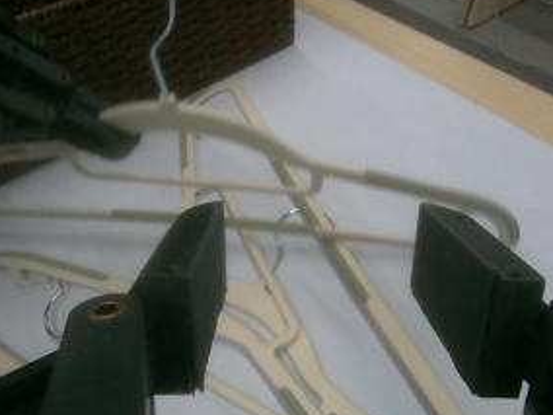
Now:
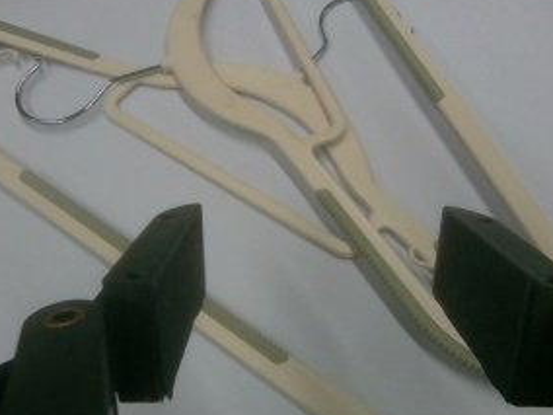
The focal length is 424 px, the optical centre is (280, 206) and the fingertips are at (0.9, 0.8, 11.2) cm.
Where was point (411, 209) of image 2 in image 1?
[352, 395]
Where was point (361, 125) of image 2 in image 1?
[311, 326]
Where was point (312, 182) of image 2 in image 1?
[275, 381]
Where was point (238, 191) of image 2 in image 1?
[221, 392]
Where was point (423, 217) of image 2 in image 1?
[361, 401]
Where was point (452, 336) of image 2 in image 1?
out of view
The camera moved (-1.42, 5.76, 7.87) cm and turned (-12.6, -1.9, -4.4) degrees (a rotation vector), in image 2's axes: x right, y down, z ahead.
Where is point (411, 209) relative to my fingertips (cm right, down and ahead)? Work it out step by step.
Same point in image 1: (352, 395)
Lens distortion: small
With the camera's turn undone = (352, 395) rotated by (12.6, 1.9, 4.4) degrees = (351, 297)
Parallax in y = 297 − 209 = 88 px
Pixels from centre = 297 − 206 = 91 px
Depth = (focal length × move down − pixels from centre × move ahead) ÷ parallax = (424 × 5.76 − 91 × 7.87) ÷ 88 = (2442.24 − 716.17) ÷ 88 = 1726.07 ÷ 88 = 19.6 cm
Right of the camera = (x − centre x) × depth ÷ focal length = (411 − 280) × 19.6 ÷ 424 = 6.1 cm
Down from the camera = (y − centre y) × depth ÷ focal length = (209 − 206) × 19.6 ÷ 424 = 0.1 cm
From the fingertips = (right, down, depth) − fingertips = (6.1, 0.1, 19.6) − (0.9, 0.8, 11.2) = (5.2, -0.7, 8.4) cm
Between the fingers? no
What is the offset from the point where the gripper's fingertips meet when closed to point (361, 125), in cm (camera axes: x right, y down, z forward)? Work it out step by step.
Same point in image 1: (311, 326)
Lens distortion: small
With the camera's turn undone = (311, 326) rotated by (12.6, 1.9, 4.4) degrees = (318, 232)
Parallax in y = 232 − 125 = 107 px
Pixels from centre = 232 − 206 = 26 px
Depth = (focal length × move down − pixels from centre × move ahead) ÷ parallax = (424 × 5.76 − 26 × 7.87) ÷ 107 = (2442.24 − 204.62) ÷ 107 = 2237.62 ÷ 107 = 20.9 cm
Right of the camera = (x − centre x) × depth ÷ focal length = (361 − 280) × 20.9 ÷ 424 = 4.0 cm
Down from the camera = (y − centre y) × depth ÷ focal length = (125 − 206) × 20.9 ÷ 424 = -4.0 cm
From the fingertips = (right, down, depth) − fingertips = (4.0, -4.0, 20.9) − (0.9, 0.8, 11.2) = (3.1, -4.8, 9.7) cm
Between the fingers? no
